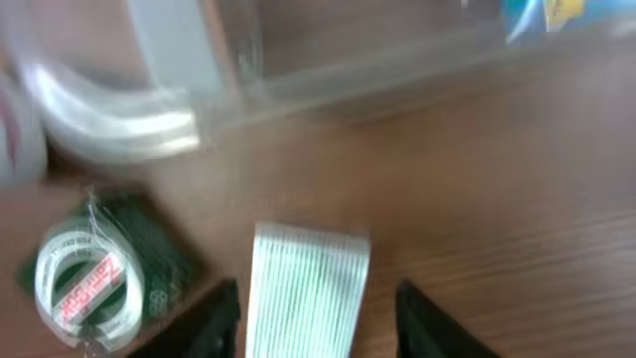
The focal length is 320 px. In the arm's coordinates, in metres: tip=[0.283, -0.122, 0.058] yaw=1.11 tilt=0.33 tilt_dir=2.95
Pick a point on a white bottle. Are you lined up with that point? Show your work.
White bottle: pixel (23, 147)
Going straight down, the gripper lands at: (329, 227)
Error right in the picture: about -0.166 m
Error up in the picture: about 0.038 m
Picture right, in the arm's axes = (cos(yaw), sin(yaw)) = (cos(1.11), sin(1.11)) = (0.445, 0.896)
Picture up, in the arm's axes = (-sin(yaw), cos(yaw)) = (-0.896, 0.445)
Move = error right * picture right + error up * picture up = -0.166 * (0.445, 0.896) + 0.038 * (-0.896, 0.445) = (-0.108, -0.132) m
Goal = tip + move = (0.283, -0.122) + (-0.108, -0.132) = (0.175, -0.254) m
Length of the move = sqrt((-0.108)^2 + (-0.132)^2) = 0.171 m
Lined up (within 0.02 m)? 0.171 >= 0.02, so no
